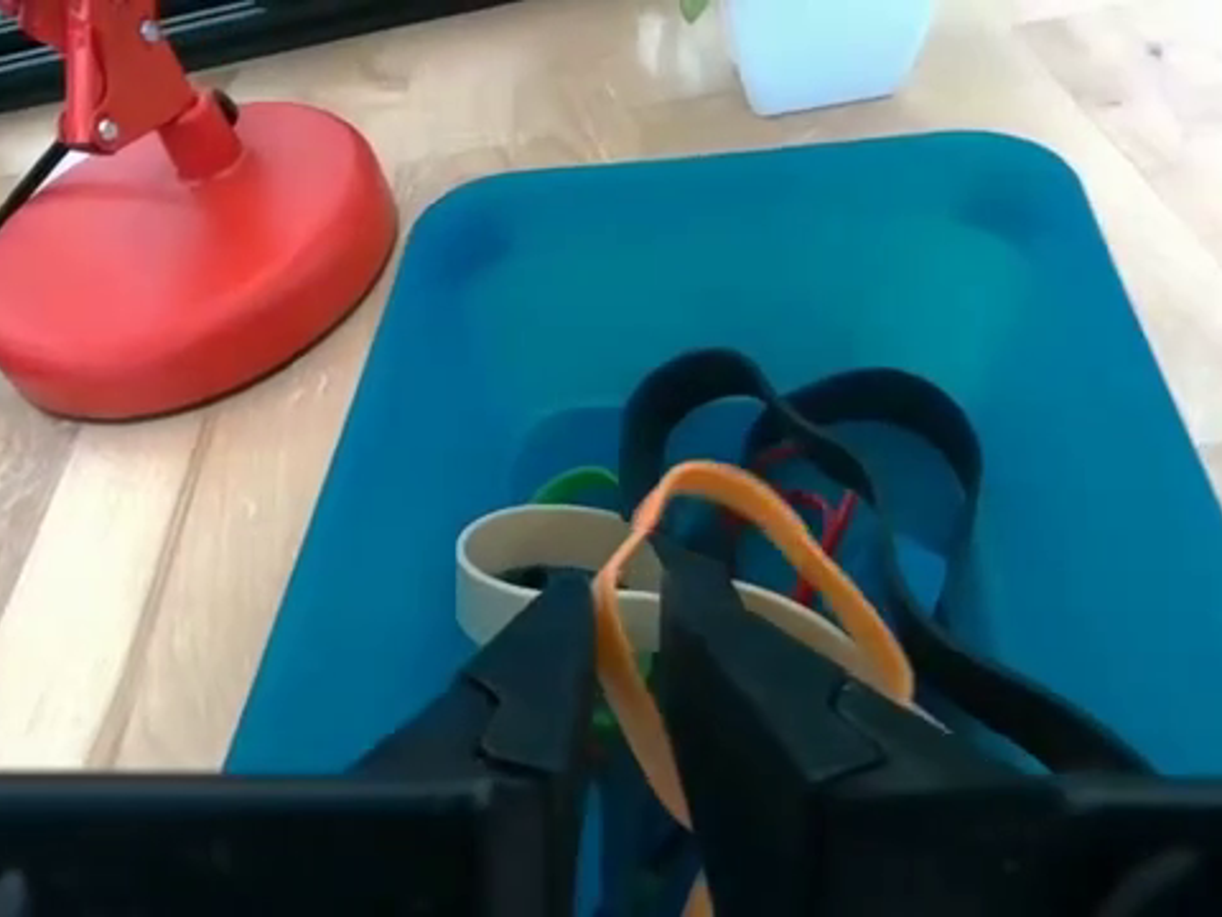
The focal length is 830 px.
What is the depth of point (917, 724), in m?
0.066
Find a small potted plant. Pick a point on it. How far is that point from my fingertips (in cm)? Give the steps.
Where the fingertips would meet: pixel (622, 606), depth ≈ 10.9 cm
Small potted plant: pixel (823, 52), depth ≈ 27.0 cm
Ahead = object depth - fingertip depth = 27.0 - 10.9 = 16.1 cm
Right of the fingertips ≈ 8.2 cm
Down from the fingertips ≈ -15.5 cm
Straight-line distance = sqrt(ahead^2 + right^2 + down^2) = sqrt(16.1^2 + 8.2^2 + (-15.5)^2) = 23.8 cm
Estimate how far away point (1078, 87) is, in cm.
27.2
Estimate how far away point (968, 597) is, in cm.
16.8
